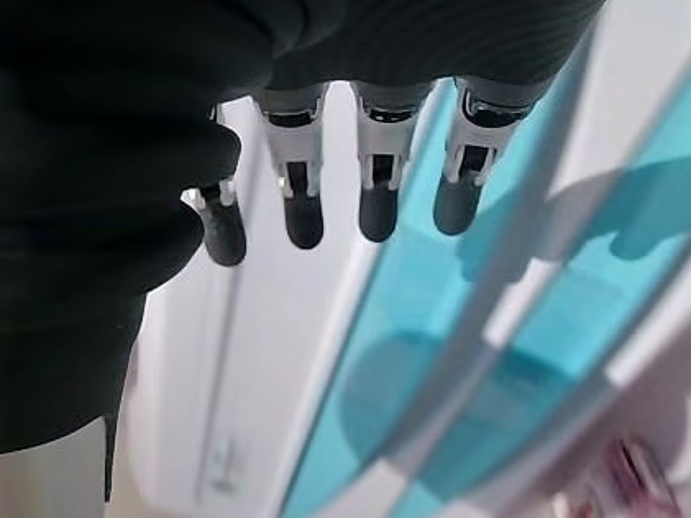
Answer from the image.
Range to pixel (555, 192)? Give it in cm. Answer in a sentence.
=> I'd say 19.2 cm.
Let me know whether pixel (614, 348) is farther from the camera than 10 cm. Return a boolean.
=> True
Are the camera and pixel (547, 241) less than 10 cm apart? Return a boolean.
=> False
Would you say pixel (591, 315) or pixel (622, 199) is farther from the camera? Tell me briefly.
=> Probably pixel (591, 315).
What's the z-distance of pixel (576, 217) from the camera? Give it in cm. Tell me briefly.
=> 19.6 cm or so.
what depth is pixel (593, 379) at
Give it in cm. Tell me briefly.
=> Looks like 24.2 cm.
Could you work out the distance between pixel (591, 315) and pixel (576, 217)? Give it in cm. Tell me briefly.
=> Around 5.1 cm.
